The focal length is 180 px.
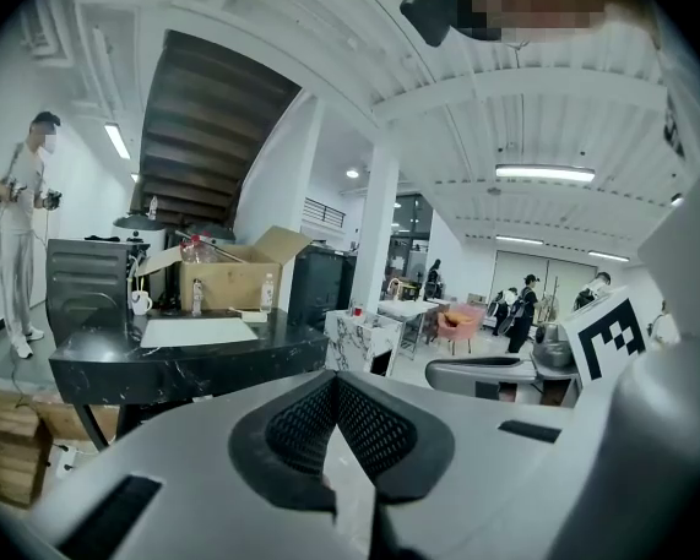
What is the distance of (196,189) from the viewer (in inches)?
71.47

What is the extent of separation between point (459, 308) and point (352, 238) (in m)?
4.980

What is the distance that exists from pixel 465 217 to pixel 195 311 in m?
5.514

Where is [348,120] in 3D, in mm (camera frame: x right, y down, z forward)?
(5, -1600, 1513)

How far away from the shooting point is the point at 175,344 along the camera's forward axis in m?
0.445

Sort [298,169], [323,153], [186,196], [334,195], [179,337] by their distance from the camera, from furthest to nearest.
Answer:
[334,195], [323,153], [186,196], [298,169], [179,337]

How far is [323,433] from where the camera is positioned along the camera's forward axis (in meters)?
0.086

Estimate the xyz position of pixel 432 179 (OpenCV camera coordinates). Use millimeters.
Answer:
(1480, -1791, 2932)

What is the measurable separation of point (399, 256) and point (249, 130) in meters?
5.624

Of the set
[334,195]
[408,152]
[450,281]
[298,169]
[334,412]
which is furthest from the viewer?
[334,195]

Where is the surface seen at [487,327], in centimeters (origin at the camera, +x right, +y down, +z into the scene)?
(409.6, 142.1, 475.7)

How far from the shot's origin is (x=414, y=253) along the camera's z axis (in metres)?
6.128

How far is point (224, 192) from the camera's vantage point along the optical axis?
199.3 centimetres

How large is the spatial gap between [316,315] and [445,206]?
3803 mm

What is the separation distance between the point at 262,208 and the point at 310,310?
3.782ft

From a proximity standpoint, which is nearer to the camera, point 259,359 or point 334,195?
point 259,359

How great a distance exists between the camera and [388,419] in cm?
6.7

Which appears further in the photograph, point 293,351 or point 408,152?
point 408,152

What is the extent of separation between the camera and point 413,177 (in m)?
2.576

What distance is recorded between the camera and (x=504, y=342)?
383.6cm

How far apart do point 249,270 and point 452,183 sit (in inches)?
135.51

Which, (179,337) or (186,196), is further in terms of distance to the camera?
(186,196)

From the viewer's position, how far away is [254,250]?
1.365m
